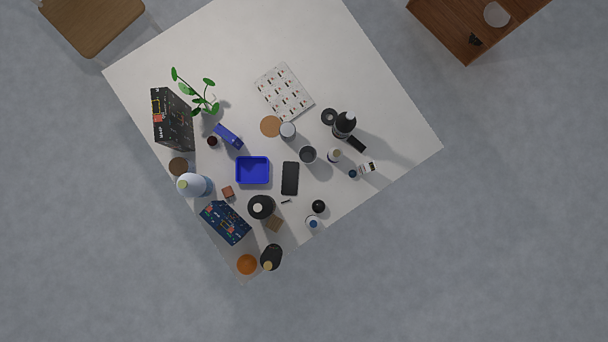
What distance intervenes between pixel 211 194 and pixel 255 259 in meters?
0.323

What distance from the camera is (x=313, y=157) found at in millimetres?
1575

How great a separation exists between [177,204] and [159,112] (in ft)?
4.195

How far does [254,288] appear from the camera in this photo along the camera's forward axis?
2.427m

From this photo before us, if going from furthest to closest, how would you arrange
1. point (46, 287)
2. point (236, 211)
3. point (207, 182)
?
point (46, 287), point (236, 211), point (207, 182)

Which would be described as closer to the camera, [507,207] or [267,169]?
[267,169]

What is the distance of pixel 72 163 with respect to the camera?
96.91 inches

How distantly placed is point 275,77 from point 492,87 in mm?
1686

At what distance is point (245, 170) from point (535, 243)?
2.026 metres

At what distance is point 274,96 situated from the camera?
5.222 feet

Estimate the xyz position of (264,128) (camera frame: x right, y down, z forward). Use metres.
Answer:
(-0.164, -0.178, 1.595)

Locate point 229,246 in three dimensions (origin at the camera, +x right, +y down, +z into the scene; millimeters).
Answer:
(-306, 311, 1562)

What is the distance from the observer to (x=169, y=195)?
8.065ft

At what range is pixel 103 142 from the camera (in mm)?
2474

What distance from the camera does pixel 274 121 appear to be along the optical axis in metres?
1.597

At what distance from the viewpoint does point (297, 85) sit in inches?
62.87

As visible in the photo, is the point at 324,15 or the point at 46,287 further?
the point at 46,287
